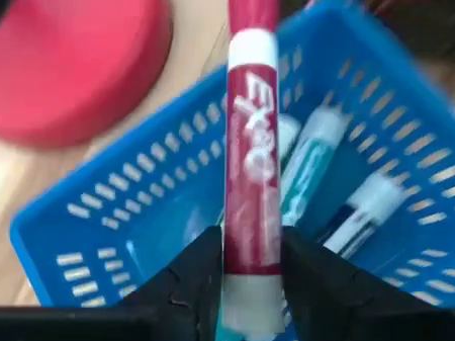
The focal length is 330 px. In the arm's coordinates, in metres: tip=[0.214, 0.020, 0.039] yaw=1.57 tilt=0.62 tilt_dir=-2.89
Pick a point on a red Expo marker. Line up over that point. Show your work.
Red Expo marker: at (250, 173)
Spot straight below the gripper: (252, 242)
Error right in the picture ≈ 0.001 m
Error up in the picture ≈ 0.019 m
Picture right, in the arm's axes = (cos(yaw), sin(yaw)) = (cos(1.57), sin(1.57)) = (0.001, 1.000)
Picture up, in the arm's axes = (-sin(yaw), cos(yaw)) = (-1.000, 0.001)
Move = error right * picture right + error up * picture up = 0.001 * (0.001, 1.000) + 0.019 * (-1.000, 0.001) = (-0.019, 0.001) m
New position = tip + move = (0.214, 0.020) + (-0.019, 0.001) = (0.195, 0.021) m
Distance to move = sqrt((-0.019)^2 + 0.001^2) = 0.019 m
Lined up before the move (within 0.02 m)? 0.019 < 0.02, so yes
